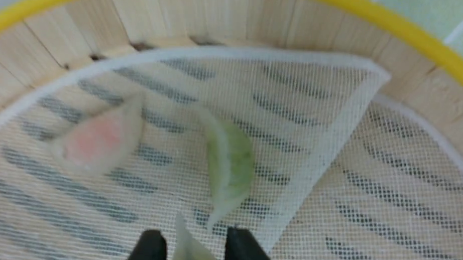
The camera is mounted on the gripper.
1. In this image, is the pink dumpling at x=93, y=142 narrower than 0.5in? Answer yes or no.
no
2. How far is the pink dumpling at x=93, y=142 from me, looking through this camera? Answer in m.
about 0.198m
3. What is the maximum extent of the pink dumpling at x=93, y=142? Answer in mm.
about 39mm
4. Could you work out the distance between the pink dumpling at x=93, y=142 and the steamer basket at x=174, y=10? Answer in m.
about 0.066m
